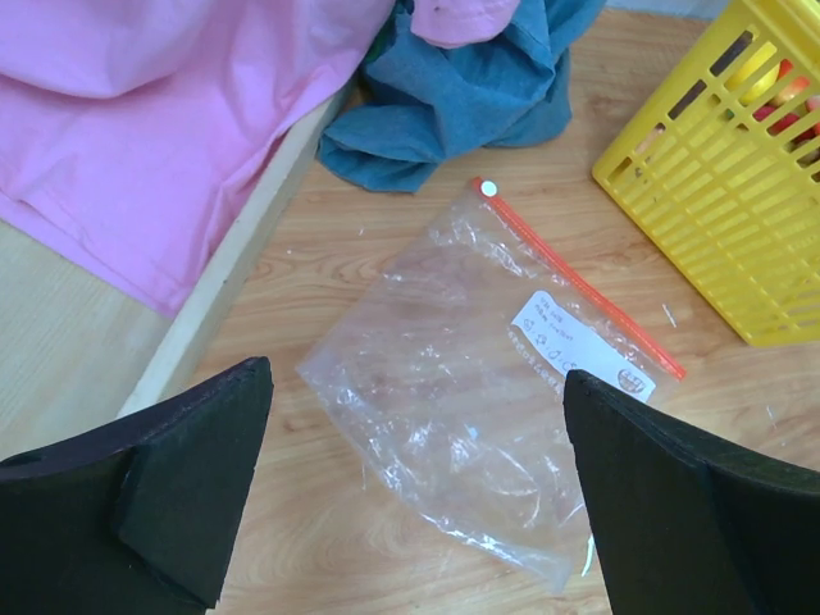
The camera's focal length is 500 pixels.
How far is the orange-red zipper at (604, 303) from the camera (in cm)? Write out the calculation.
True span ≈ 26.8 cm
Endpoints: (473, 182), (683, 377)
Span in pixels = √((683 - 473)² + (377 - 182)²) = 287 px
Depth = focal length × true span / span in pixels = 500 × 26.8 / 287 = 46.7 cm
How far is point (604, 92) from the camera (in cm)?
58.2
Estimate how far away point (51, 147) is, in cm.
36.4
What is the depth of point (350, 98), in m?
0.455
